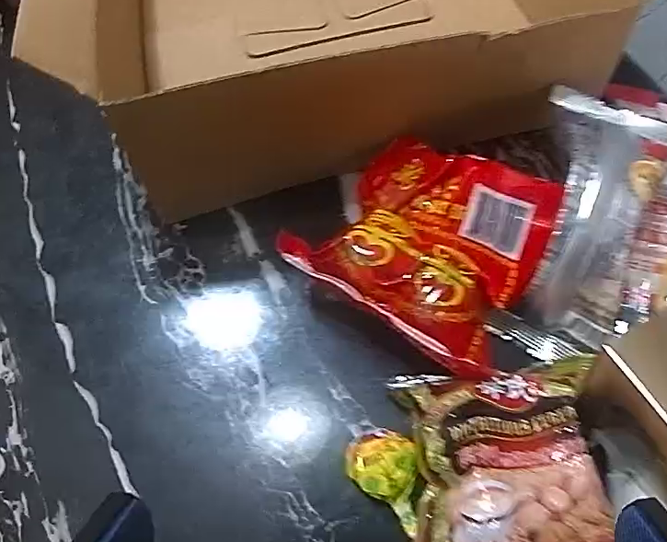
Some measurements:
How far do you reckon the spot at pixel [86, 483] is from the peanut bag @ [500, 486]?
6.6 inches

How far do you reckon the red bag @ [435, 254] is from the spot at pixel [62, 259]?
7.1 inches

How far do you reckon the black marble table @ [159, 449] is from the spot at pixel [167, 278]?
3.0 inches

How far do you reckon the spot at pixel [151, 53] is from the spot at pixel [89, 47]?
4.9 inches

